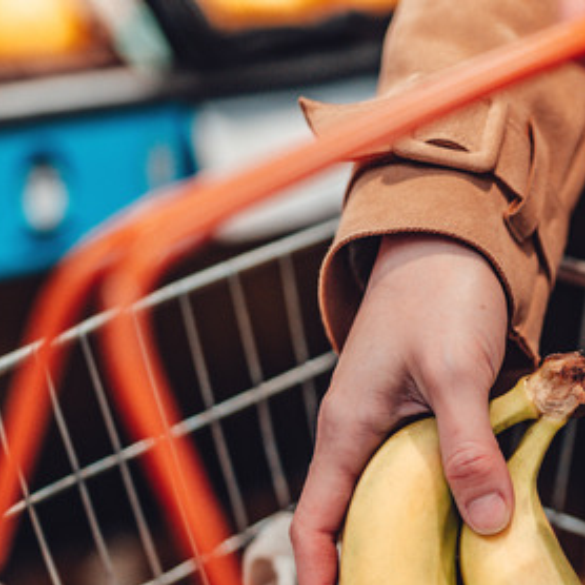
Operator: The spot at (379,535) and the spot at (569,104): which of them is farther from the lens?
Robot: spot at (569,104)
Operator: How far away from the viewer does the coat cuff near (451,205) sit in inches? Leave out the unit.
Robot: 22.9
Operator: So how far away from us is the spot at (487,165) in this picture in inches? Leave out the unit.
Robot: 23.3
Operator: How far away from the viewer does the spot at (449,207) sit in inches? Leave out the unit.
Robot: 22.8
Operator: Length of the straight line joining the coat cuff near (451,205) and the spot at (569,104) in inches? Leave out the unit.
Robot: 5.1
